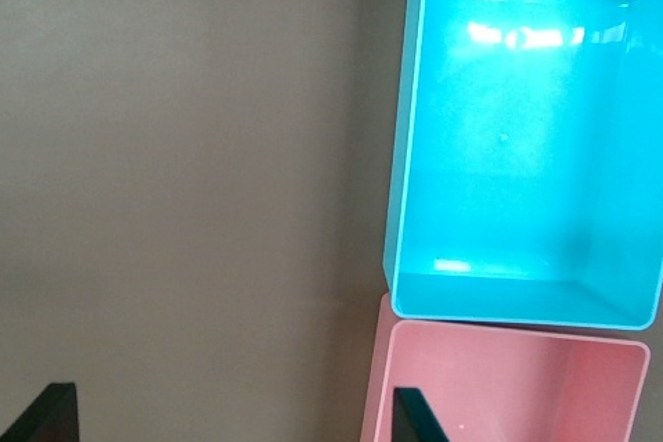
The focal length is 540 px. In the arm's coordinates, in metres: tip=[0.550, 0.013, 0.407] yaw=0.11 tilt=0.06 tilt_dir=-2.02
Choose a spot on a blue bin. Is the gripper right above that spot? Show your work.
Blue bin: at (410, 133)
Spot straight below the gripper: (272, 195)
Error right in the image ≈ 0.121 m
Error up in the image ≈ 0.067 m
Image right, in the arm's axes = (cos(yaw), sin(yaw)) = (cos(0.11), sin(0.11)) = (0.994, 0.110)
Image up, in the arm's axes = (-sin(yaw), cos(yaw)) = (-0.110, 0.994)
Move = error right × image right + error up × image up = 0.121 × (0.994, 0.110) + 0.067 × (-0.110, 0.994) = (0.113, 0.080) m
Target = tip + move = (0.550, 0.013) + (0.113, 0.080) = (0.663, 0.093) m
Distance to move = √(0.113² + 0.080²) = 0.138 m
Lined up (within 0.02 m)? 0.138 ≥ 0.02, so no
